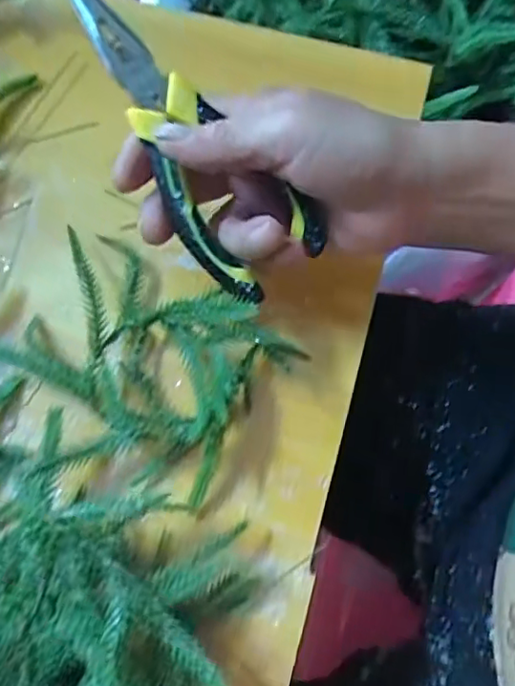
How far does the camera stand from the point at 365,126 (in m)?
0.236

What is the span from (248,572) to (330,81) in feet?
0.922

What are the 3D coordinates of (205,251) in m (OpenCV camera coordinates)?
(-0.022, -0.039, 0.262)

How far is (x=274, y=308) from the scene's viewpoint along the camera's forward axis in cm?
31.6

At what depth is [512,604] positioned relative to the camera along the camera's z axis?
263mm

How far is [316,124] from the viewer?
0.752 feet

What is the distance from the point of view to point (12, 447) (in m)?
0.302

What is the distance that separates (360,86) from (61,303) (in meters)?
0.215

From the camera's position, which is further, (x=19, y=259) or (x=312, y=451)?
(x=19, y=259)

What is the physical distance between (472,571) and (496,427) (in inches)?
3.27

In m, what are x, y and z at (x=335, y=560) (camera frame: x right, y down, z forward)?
(0.061, 0.169, 0.465)

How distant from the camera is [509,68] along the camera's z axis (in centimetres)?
50.9

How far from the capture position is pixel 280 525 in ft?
0.955

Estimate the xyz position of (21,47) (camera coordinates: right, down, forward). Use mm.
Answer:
(-138, -173, 359)

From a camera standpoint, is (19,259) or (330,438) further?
(19,259)

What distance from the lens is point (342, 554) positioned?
1.522 ft

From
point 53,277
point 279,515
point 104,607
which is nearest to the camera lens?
point 104,607

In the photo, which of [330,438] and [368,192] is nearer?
[368,192]

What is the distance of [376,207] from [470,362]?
151 millimetres

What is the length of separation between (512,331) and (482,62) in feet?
0.754

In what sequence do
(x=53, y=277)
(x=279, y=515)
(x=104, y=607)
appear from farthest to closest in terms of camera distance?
(x=53, y=277), (x=279, y=515), (x=104, y=607)

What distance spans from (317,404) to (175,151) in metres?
0.141

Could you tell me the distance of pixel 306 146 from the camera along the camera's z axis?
232 millimetres
